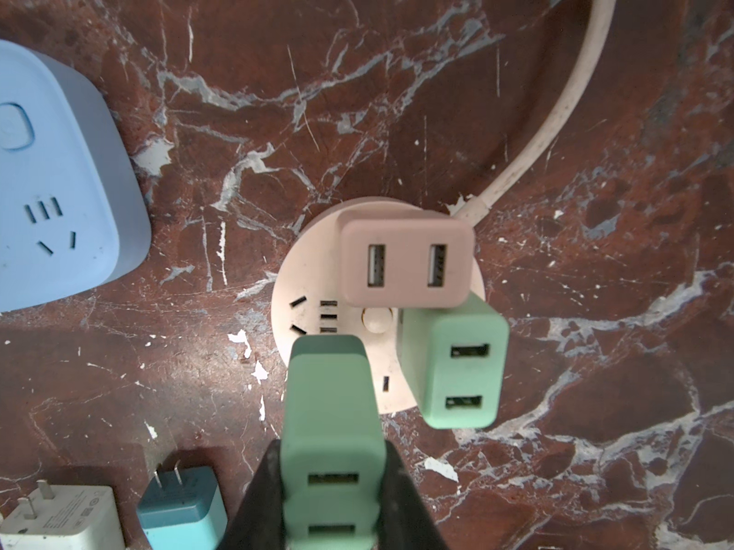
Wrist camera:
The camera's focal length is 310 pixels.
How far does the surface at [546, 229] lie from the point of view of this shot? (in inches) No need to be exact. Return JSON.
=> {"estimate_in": 7}
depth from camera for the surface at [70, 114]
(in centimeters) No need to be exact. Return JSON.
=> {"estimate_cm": 11}
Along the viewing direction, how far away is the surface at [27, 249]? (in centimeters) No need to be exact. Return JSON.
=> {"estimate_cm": 12}
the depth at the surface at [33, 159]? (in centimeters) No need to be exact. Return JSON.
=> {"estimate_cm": 11}
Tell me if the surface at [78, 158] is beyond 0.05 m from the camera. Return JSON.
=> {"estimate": true}
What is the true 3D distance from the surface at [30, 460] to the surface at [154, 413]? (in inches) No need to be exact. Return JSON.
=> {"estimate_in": 4}
